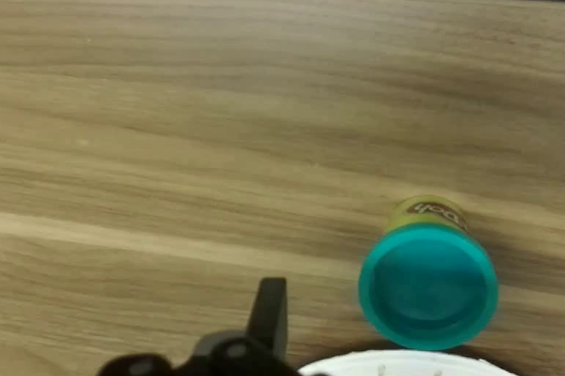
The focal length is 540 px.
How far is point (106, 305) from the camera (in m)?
0.293
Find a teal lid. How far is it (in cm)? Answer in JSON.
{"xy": [427, 283], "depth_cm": 20.0}
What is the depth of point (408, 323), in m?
0.207
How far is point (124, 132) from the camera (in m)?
0.251
